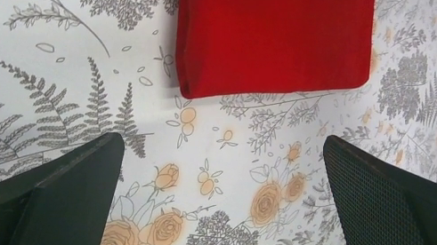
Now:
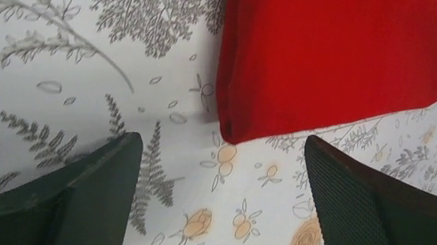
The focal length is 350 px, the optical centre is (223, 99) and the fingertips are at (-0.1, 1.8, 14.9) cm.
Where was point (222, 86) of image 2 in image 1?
[179, 55]
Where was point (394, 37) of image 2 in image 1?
[319, 24]
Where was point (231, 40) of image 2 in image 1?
[184, 18]
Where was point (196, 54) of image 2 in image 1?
[157, 30]
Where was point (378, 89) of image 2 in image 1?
[310, 65]
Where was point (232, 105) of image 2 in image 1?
[188, 70]
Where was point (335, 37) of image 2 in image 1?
[267, 20]
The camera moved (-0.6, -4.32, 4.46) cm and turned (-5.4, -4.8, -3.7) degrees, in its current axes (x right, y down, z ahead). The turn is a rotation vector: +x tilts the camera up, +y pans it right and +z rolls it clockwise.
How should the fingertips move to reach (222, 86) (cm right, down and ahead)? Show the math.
In image 1: (179, 55)
Lens distortion: small
With the camera's turn undone = (179, 55) rotated by (5.4, 4.8, 3.7) degrees = (212, 20)
Disparity in y = 20 - 86 = -66 px
Pixels from centre = 20 - 99 = -79 px
Depth = (focal length * move down - pixels from centre * move ahead) / disparity = (350 * (-4.32) - (-79) * 4.46) / (-66) = (-1512 - (-352.34)) / (-66) = -1159.66 / (-66) = 17.6 cm
Right of the camera = (x - centre x) * depth / focal length = (222 - 223) * 17.6 / 350 = -0.1 cm
Down from the camera = (y - centre y) * depth / focal length = (86 - 99) * 17.6 / 350 = -0.7 cm
From the fingertips = (right, down, depth) - fingertips = (-0.1, -0.7, 17.6) - (-0.1, 1.8, 14.9) = (0.0, -2.5, 2.7) cm
Would closing now pinch that exact spot? no
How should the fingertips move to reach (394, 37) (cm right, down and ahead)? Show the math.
In image 1: (319, 24)
Lens distortion: small
With the camera's turn undone = (319, 24) rotated by (5.4, 4.8, 3.7) degrees = (360, -6)
Disparity in y = -6 - 37 = -43 px
Pixels from centre = -6 - 99 = -105 px
Depth = (focal length * move down - pixels from centre * move ahead) / disparity = (350 * (-4.32) - (-105) * 4.46) / (-43) = (-1512 - (-468.3)) / (-43) = -1043.7 / (-43) = 24.3 cm
Right of the camera = (x - centre x) * depth / focal length = (394 - 223) * 24.3 / 350 = 11.9 cm
Down from the camera = (y - centre y) * depth / focal length = (37 - 99) * 24.3 / 350 = -4.3 cm
From the fingertips = (right, down, depth) - fingertips = (11.9, -4.3, 24.3) - (-0.1, 1.8, 14.9) = (12.0, -6.1, 9.4) cm
Would closing now pinch that exact spot? no
